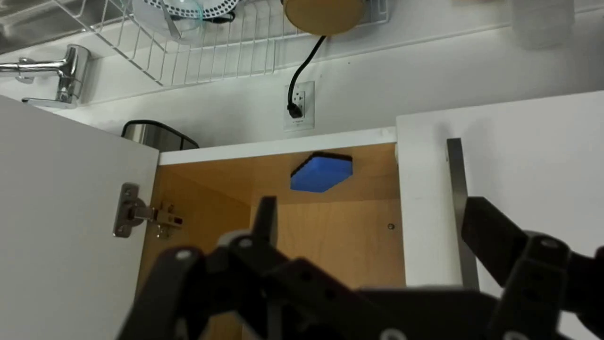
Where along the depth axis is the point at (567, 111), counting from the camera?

314 mm.

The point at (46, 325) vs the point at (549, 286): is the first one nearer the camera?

No.

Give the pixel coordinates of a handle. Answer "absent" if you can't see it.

(457, 184)

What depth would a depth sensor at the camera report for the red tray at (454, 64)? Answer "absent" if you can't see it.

absent

